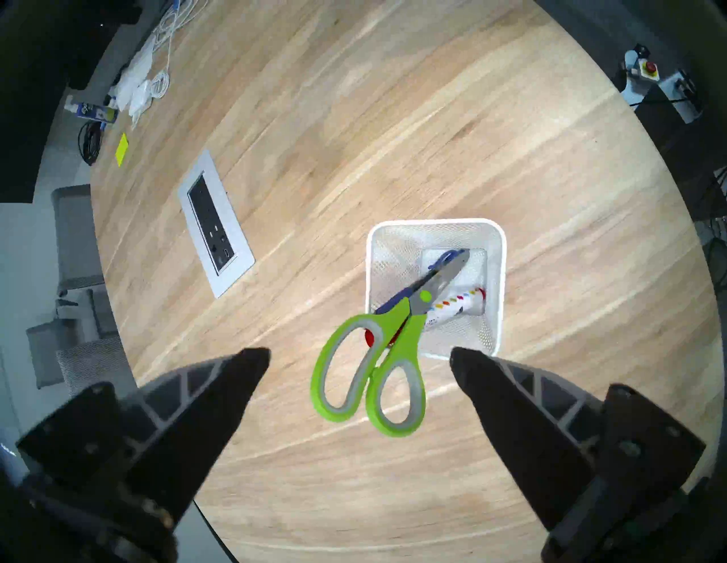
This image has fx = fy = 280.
Input: Please report the distance between the lens and the slim blue pen @ x=445, y=259. Measure in inches. A rough figure will do.
Output: 10 in.
Input: Please report the distance between the lens and point x=216, y=508. Measure in inches. A rough figure will do.
Output: 21 in.
Input: Please report the distance between the lens and point x=427, y=441. Measure in inches. A rough figure will do.
Output: 12 in.
Input: Please report the distance between the lens and point x=447, y=74. Measure in inches. A rough figure will do.
Output: 11 in.
Input: Please report the distance between the lens and point x=571, y=128. Measure in inches. A rough figure will do.
Output: 9 in.
Input: Please report the distance between the lens and point x=184, y=241. Measure in inches. A rough figure will do.
Output: 20 in.
Input: I'd like to know which is nearer the camera: point x=179, y=97 or point x=291, y=418.
Output: Point x=291, y=418.
Input: dist the slim blue pen @ x=445, y=259 to point x=216, y=508, in inches? A rough figure will do.
Output: 29 in.
